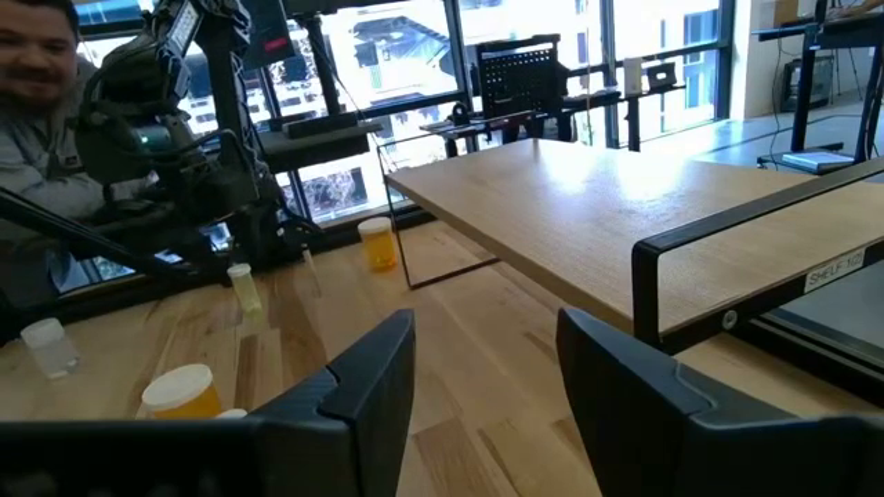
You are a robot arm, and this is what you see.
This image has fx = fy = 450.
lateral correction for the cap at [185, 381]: Left.
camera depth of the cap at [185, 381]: 329 millimetres.
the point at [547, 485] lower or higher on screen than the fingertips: Lower.
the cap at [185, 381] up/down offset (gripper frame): Down 151 millimetres.
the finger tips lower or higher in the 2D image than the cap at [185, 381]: Higher.
